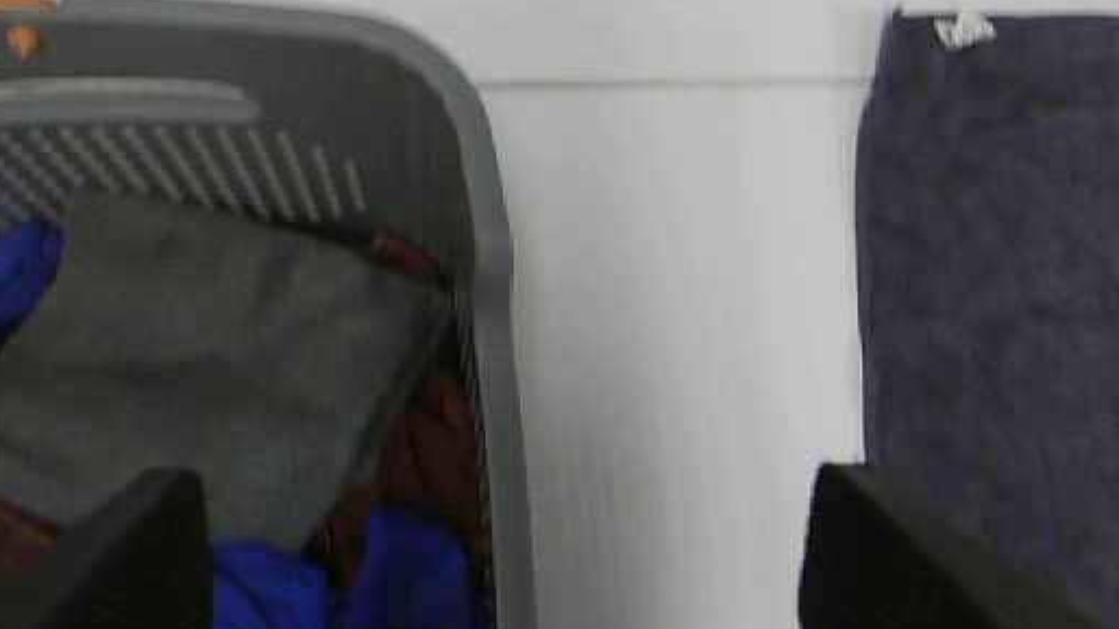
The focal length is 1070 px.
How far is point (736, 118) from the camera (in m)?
0.51
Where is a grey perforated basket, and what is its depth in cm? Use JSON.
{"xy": [327, 122], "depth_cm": 35.6}
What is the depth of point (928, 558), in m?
0.10
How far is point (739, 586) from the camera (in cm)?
44.7
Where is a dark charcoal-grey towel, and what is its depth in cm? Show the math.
Pixel: (227, 347)
Edges: (36, 313), (376, 465)
Size in the image = √((376 - 36)² + (465 - 313)²) = 372 px
True size ≈ 14.7 cm
Depth = focal length × true size / size in the image = 1070 × 14.7 / 372 = 42.3 cm
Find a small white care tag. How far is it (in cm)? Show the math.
Pixel: (972, 27)
Edges: (939, 36), (989, 21)
Size in the image = √((989 - 939)² + (36 - 21)²) = 52 px
True size ≈ 2.6 cm
Depth = focal length × true size / size in the image = 1070 × 2.6 / 52 = 53.5 cm
